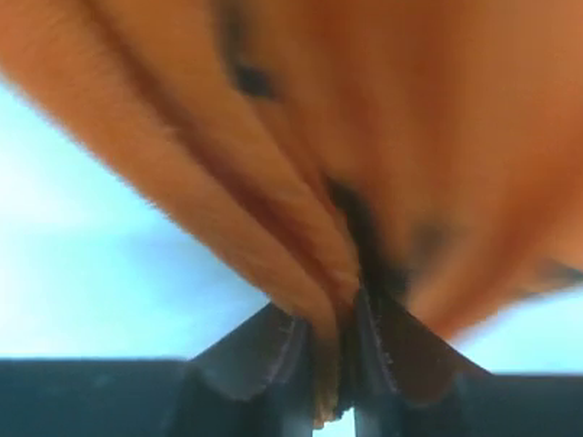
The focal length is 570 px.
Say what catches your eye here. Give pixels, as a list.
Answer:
- orange fabric [350,113]

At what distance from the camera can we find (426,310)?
0.469ft

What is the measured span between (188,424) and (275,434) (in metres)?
0.026

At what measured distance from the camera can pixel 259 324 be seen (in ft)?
0.320

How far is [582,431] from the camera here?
0.029m

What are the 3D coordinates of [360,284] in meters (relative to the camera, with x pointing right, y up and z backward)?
(0.015, -0.014, -0.119)

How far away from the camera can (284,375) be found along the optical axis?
0.247ft

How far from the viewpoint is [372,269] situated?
0.134m

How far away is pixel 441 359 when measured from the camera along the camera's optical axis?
0.080 metres

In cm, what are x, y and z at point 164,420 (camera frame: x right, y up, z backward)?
(-0.8, -1.3, -3.5)

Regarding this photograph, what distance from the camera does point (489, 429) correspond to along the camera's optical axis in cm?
3.0

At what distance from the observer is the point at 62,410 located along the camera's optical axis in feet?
0.105
